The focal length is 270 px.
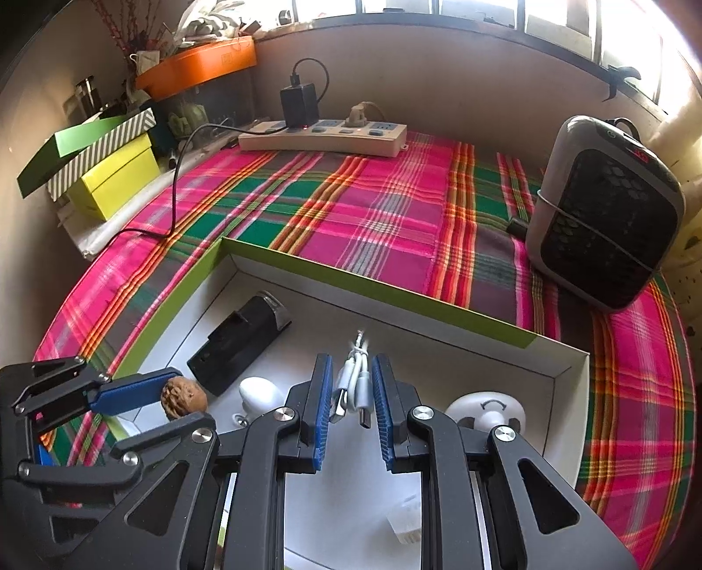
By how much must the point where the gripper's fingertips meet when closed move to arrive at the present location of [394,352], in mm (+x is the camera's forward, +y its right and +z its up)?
(20, 24, 3)

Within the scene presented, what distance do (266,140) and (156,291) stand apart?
10.87 inches

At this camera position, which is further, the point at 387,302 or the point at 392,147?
the point at 392,147

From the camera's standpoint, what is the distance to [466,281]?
181 millimetres

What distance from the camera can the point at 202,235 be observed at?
0.767 feet

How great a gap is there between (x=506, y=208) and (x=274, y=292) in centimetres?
23.9

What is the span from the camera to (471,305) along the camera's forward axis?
0.167m

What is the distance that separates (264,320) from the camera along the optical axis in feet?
0.475

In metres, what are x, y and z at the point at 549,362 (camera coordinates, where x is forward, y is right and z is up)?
(0.117, 0.112, -0.038)

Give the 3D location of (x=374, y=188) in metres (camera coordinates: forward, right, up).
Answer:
(0.259, 0.026, 0.107)

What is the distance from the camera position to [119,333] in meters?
0.170

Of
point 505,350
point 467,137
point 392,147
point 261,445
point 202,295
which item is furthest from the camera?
point 467,137

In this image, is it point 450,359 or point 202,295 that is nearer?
point 450,359

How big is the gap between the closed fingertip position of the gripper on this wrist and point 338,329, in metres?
0.036

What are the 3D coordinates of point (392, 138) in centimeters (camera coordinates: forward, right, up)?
(28.8, 5.3, 19.0)

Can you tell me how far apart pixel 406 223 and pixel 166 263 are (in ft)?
0.745

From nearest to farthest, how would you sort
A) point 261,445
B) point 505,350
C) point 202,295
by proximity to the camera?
1. point 261,445
2. point 505,350
3. point 202,295

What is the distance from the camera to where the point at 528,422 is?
0.114 meters

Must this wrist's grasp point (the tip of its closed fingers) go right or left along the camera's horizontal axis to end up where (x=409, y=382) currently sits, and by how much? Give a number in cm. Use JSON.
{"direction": "right", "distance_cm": 3.1}

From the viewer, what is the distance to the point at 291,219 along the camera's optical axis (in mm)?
233

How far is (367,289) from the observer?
145mm

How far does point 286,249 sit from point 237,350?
0.324 feet

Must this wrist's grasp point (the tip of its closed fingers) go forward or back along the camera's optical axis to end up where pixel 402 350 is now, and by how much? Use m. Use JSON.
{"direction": "forward", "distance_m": 0.021}

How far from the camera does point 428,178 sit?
27.0 centimetres

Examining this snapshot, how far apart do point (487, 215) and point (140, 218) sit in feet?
1.386

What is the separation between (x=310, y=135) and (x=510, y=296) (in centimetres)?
31.1

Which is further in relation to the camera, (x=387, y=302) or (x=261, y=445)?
(x=387, y=302)
